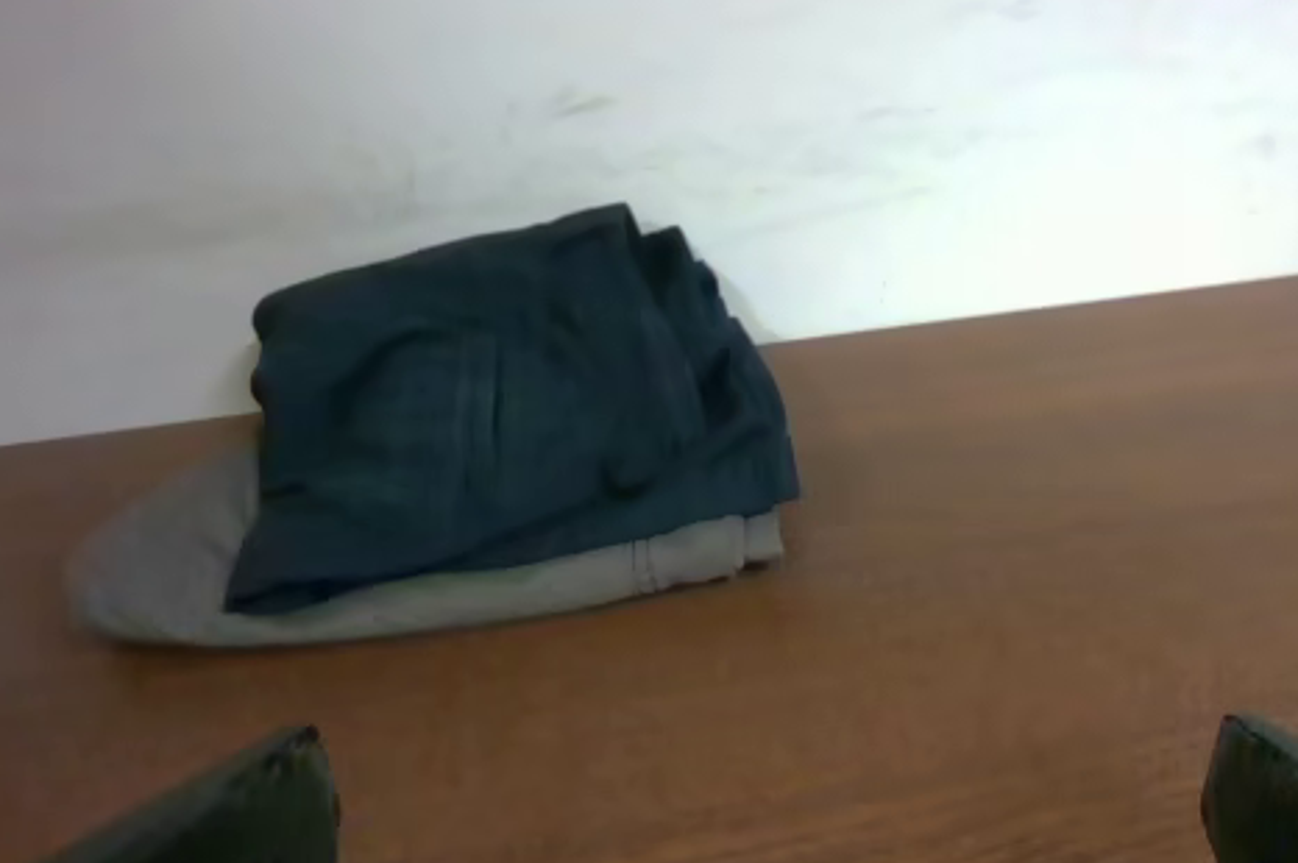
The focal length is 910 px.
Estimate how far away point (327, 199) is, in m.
0.555
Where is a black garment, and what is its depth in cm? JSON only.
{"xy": [516, 393], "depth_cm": 44.1}
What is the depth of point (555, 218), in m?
0.555
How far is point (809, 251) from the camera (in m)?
0.608
